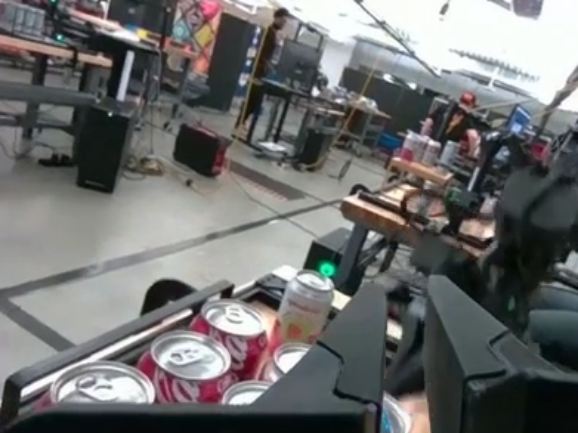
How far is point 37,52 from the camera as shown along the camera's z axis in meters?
3.381

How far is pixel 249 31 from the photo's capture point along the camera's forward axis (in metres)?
5.653

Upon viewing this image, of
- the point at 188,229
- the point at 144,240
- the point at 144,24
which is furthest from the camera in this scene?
the point at 144,24

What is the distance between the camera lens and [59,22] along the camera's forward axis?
3.867m

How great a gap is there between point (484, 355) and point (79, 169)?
12.853 ft

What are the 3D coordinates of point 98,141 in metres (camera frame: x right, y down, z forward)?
(-1.358, -0.541, 3.608)

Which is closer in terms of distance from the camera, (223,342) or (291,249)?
(223,342)

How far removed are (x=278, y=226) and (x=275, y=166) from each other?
2022 mm

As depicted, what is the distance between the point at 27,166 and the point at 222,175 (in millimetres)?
1835

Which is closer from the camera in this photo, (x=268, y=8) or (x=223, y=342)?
(x=223, y=342)

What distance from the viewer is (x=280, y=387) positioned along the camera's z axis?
0.209ft

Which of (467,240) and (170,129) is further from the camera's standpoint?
(170,129)

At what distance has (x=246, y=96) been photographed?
574.6 centimetres

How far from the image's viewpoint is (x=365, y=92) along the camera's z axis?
555.8 cm

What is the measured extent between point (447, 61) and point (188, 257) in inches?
145.46

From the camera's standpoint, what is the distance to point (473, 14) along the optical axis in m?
4.900

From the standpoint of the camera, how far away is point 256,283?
83.1 cm

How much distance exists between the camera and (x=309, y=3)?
5494 mm

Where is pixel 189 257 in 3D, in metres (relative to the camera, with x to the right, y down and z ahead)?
(-0.599, 0.255, 3.025)

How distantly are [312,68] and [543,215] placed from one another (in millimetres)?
5551

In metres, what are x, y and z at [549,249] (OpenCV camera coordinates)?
(0.211, 0.026, 0.367)

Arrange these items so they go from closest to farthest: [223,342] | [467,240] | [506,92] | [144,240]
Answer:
[223,342]
[467,240]
[144,240]
[506,92]

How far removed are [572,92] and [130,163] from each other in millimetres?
4319
